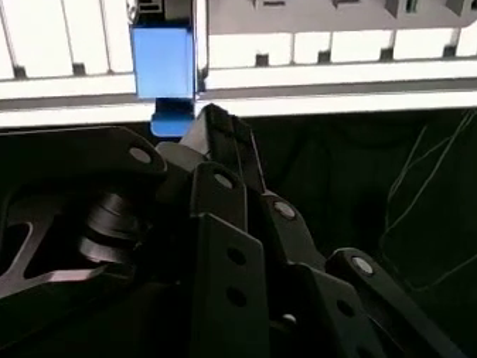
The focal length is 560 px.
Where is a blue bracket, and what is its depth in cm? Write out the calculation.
Pixel: (164, 48)
Endpoints: (137, 83), (194, 79)
Span in the image = √((194 - 137)² + (83 - 79)²) = 57 px
True span ≈ 2.1 cm
Depth = focal length · true span / span in the image = 560 · 2.1 / 57 = 20.6 cm
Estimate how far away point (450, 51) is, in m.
0.36
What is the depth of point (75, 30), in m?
0.35
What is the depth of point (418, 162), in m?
1.39
